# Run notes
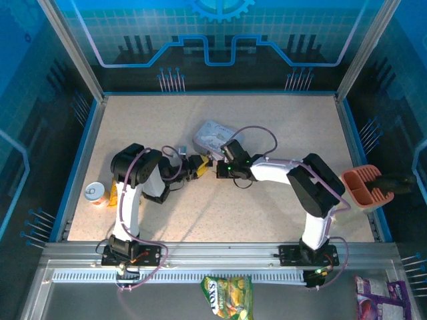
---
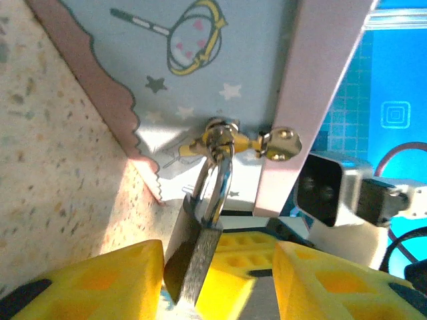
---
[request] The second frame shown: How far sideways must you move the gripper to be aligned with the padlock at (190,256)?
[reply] Left 0.8 centimeters
